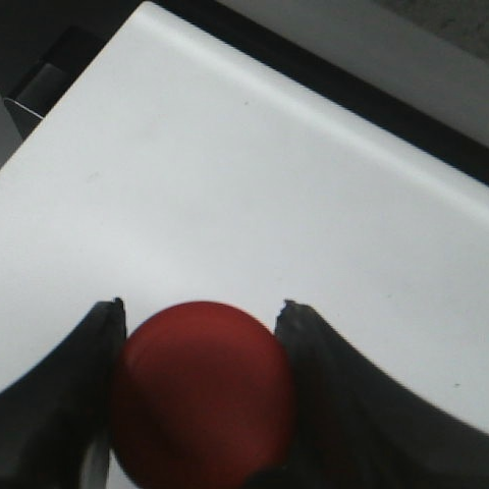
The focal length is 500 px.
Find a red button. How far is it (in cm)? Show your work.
Pixel: (204, 399)
Edges: (111, 395), (293, 395)
Apparent span = 293 − 111 = 182 px
True span ≈ 3.7 cm
Depth = focal length × true span ÷ apparent span = 500 × 3.7 ÷ 182 = 10.2 cm
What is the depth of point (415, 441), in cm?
6.6
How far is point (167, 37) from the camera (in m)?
0.23
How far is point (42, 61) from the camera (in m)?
0.36
